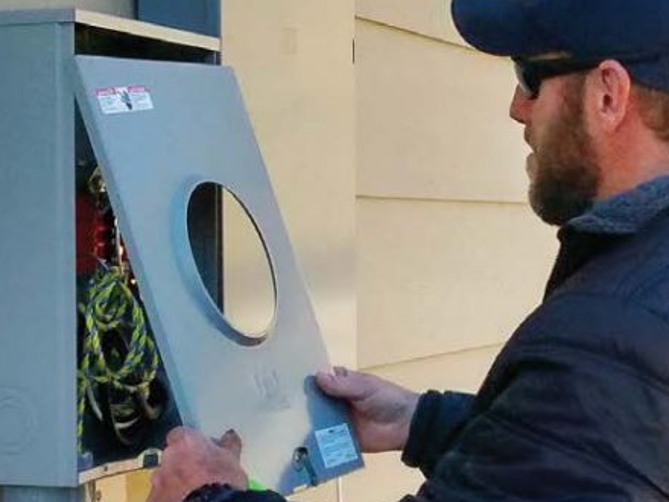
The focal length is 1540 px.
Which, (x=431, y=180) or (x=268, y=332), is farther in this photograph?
(x=431, y=180)

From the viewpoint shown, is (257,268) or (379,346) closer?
(257,268)

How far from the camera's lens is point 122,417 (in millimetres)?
1813

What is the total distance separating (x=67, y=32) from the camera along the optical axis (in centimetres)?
168

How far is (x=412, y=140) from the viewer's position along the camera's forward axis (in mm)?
2969

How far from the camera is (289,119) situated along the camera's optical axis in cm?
226

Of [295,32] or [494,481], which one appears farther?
[295,32]

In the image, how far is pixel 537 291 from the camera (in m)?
3.78

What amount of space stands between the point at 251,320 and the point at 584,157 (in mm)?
486

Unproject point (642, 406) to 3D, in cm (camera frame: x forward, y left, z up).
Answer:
(144, -29, -15)

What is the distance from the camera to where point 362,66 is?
2723mm

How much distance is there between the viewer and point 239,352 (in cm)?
178

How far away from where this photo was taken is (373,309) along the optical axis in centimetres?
278

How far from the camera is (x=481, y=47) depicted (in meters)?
1.87

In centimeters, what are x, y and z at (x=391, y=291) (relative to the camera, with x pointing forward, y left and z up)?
(287, -11, -8)

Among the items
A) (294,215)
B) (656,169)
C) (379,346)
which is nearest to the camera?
(656,169)

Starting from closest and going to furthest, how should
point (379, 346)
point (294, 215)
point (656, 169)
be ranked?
point (656, 169), point (294, 215), point (379, 346)

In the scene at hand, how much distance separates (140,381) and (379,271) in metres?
1.07

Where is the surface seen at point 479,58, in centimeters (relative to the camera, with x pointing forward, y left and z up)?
(331, -31, 41)

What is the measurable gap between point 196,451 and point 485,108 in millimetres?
1878

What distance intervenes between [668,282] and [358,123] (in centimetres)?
123

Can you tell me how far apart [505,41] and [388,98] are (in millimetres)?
1059

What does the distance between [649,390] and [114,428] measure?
2.18 ft
